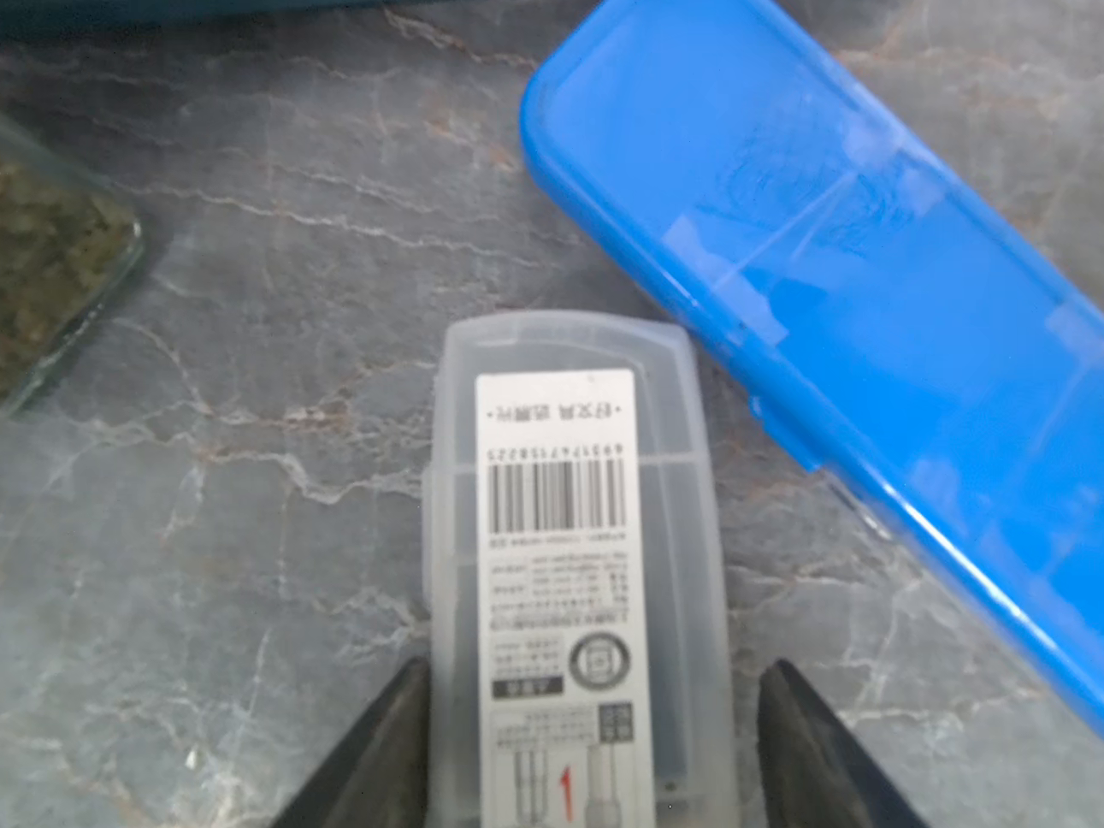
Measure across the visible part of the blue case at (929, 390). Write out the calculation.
True span ≈ 5.0 cm
Edges: (843, 482), (1049, 263)
Apparent span = √((1049 - 843)² + (482 - 263)²) = 301 px
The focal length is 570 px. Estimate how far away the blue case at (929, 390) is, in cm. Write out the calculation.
Depth = focal length × true span / apparent span = 570 × 5.0 / 301 = 9.5 cm
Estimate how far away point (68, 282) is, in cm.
9.1
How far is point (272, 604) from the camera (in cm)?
9.7
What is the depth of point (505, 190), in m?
0.11
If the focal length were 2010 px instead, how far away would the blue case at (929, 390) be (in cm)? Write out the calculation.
Depth = focal length × true span / apparent span = 2010 × 5.0 / 301 = 33.4 cm
